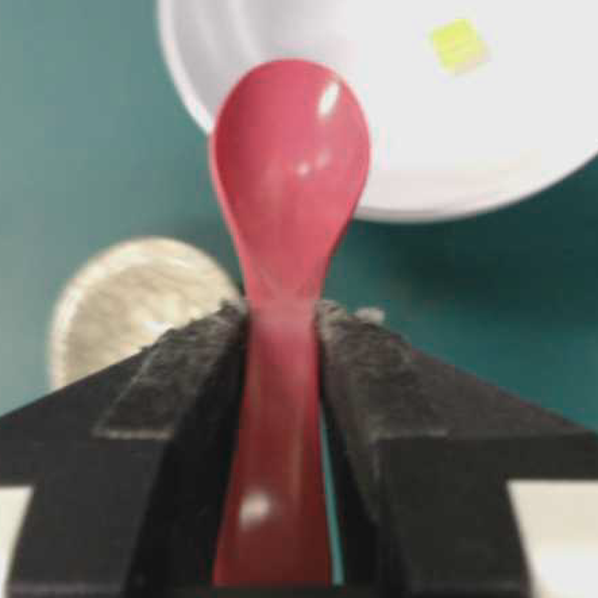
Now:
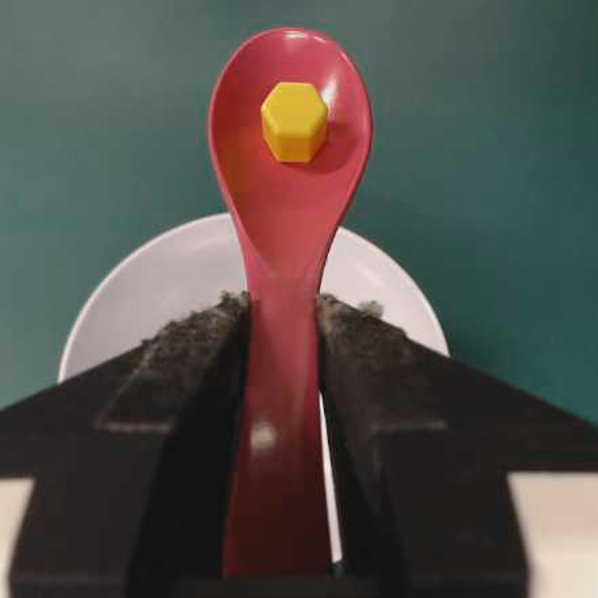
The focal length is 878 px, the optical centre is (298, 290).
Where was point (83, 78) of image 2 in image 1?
out of view
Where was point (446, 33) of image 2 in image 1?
out of view
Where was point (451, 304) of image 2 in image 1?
out of view
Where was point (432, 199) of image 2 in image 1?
out of view
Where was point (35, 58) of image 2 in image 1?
out of view
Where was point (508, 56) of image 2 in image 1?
out of view
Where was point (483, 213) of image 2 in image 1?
out of view
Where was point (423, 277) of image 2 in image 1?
out of view
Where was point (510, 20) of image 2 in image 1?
out of view
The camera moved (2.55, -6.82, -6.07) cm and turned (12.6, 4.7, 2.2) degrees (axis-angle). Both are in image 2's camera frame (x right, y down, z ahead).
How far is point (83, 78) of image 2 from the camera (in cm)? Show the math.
In image 1: out of view, so can't triangulate
Estimated depth ≈ 49.3 cm
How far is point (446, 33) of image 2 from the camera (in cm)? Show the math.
In image 1: out of view, so can't triangulate
Estimated depth ≈ 50.8 cm
